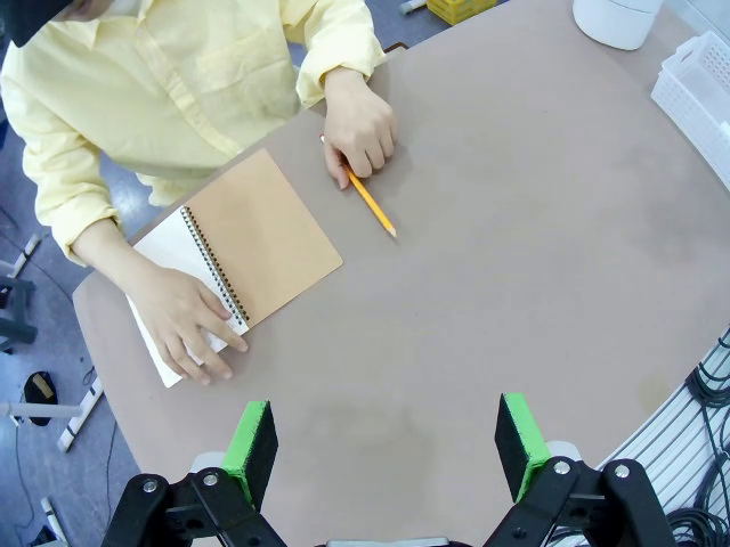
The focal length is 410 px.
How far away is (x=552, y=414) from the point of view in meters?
0.413

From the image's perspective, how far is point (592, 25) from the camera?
0.493m

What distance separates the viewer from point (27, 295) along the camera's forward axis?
1.571m

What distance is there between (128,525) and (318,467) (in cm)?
39.7

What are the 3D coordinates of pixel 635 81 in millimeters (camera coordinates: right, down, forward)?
(423, -308, 492)

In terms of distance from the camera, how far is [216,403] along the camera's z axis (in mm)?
469

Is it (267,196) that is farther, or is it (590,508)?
(267,196)

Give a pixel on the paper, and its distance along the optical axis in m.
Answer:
(171, 243), 0.526 m

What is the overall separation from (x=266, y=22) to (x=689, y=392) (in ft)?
2.766

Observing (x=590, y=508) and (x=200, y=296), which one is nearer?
(x=590, y=508)

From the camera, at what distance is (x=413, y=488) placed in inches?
16.36

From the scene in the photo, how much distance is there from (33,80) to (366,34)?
446 mm

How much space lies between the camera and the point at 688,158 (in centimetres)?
45.3

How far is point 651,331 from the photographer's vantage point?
16.28 inches

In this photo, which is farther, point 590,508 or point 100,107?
point 100,107

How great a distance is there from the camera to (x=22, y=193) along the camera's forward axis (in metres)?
1.743

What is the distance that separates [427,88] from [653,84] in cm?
37.3

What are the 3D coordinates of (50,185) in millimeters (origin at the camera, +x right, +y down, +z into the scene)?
(-427, -127, 435)
